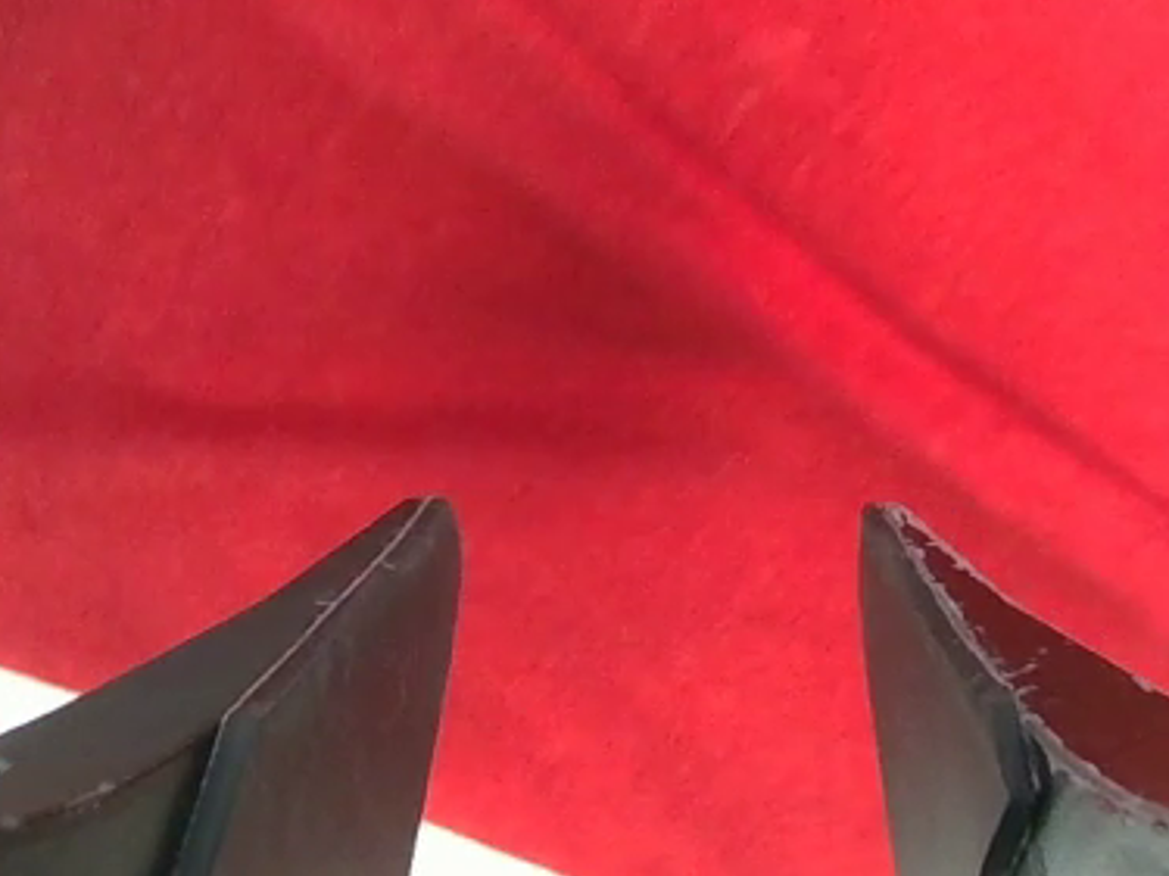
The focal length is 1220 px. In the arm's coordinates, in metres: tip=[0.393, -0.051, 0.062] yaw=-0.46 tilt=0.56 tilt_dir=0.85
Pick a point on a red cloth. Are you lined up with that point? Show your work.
Red cloth: pixel (671, 67)
Going straight down, the gripper lands at: (617, 387)
Error right in the picture ~ 0.010 m
Error up in the picture ~ 0.051 m
Picture right, in the arm's axes = (cos(yaw), sin(yaw)) = (cos(-0.46), sin(-0.46)) = (0.896, -0.444)
Picture up, in the arm's axes = (-sin(yaw), cos(yaw)) = (0.444, 0.896)
Move = error right * picture right + error up * picture up = 0.010 * (0.896, -0.444) + 0.051 * (0.444, 0.896) = (0.032, 0.041) m
New position = tip + move = (0.393, -0.051) + (0.032, 0.041) = (0.425, -0.010) m
Length of the move = sqrt(0.032**2 + 0.041**2) = 0.052 m
Lined up (within 0.02 m)? 0.052 >= 0.02, so no
